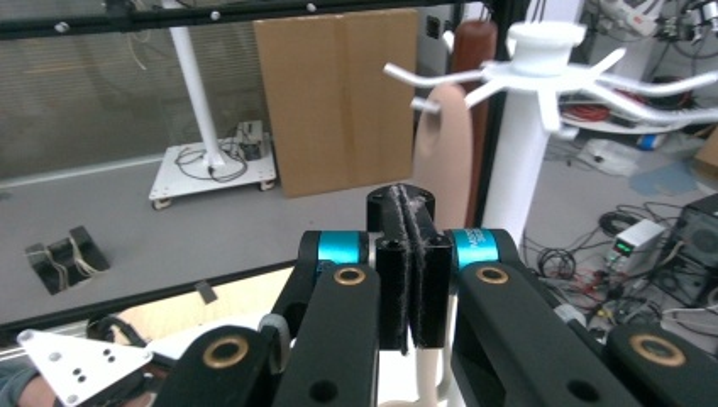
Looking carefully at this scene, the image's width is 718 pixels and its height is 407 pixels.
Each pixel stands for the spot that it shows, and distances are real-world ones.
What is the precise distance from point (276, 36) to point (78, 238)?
1191 millimetres

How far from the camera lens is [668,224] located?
5.538 ft

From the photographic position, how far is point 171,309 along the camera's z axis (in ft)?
1.998

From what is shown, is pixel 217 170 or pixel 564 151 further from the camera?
pixel 564 151

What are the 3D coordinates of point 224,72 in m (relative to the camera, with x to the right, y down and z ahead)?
(-0.818, -0.787, 2.222)

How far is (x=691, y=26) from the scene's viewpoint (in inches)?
87.17

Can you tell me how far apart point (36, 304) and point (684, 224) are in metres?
2.423

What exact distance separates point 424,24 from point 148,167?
6.311 feet

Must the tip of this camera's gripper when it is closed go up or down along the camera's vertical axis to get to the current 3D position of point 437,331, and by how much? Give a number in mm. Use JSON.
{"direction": "down", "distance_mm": 22}

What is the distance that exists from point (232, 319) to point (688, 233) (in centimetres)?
147.8

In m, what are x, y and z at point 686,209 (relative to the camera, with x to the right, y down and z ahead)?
(1.100, 0.025, 1.228)

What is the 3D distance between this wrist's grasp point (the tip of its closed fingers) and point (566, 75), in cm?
8.7

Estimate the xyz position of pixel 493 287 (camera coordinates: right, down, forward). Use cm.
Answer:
(2.4, 1.5, 6.5)

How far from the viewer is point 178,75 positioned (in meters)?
2.241

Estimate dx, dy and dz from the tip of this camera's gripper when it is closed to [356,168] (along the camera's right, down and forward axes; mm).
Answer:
(-25, -189, 1903)

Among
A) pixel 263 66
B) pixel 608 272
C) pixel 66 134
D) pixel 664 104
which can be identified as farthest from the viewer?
pixel 664 104

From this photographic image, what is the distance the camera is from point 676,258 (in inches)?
51.08

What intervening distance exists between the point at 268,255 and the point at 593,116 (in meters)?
2.212

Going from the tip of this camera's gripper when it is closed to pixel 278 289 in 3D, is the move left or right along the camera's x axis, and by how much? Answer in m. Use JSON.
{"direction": "left", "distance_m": 0.148}

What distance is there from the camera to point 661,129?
7.422 feet

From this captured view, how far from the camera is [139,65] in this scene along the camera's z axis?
2157 millimetres

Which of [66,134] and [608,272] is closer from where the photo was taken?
[608,272]

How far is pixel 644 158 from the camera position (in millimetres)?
2216

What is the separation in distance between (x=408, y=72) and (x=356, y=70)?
266 millimetres

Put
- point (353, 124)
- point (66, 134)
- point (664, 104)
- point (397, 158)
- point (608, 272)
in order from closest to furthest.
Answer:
point (608, 272) → point (353, 124) → point (397, 158) → point (66, 134) → point (664, 104)

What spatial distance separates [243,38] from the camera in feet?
7.072

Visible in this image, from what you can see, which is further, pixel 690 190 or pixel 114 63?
pixel 114 63
